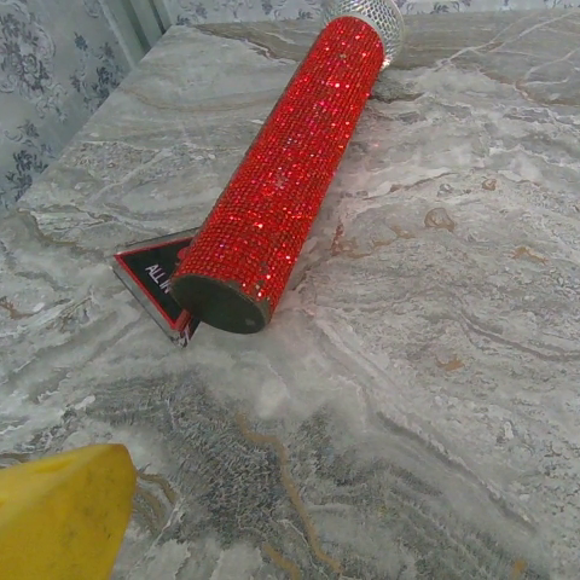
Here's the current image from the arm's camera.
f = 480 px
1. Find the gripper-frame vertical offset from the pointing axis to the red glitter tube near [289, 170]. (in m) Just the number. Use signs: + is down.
-0.032
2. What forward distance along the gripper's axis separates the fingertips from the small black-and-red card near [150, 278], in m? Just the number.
0.118
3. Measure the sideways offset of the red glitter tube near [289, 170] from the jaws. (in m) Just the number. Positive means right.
-0.033
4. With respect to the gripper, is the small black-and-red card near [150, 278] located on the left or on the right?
left
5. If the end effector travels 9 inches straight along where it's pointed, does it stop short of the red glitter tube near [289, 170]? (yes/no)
No
